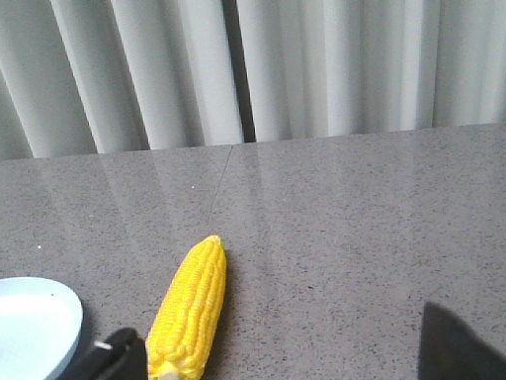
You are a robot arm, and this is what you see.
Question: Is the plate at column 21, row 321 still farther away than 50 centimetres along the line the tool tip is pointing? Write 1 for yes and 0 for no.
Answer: 0

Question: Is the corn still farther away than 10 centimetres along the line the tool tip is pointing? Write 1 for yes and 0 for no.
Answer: 1

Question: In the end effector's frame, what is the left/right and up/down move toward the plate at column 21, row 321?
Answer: It's 23.9 centimetres to the left and 16.8 centimetres down.

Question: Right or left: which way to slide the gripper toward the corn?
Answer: That's left.

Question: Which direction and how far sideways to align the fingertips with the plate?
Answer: 23.9 centimetres to the left, roughly.

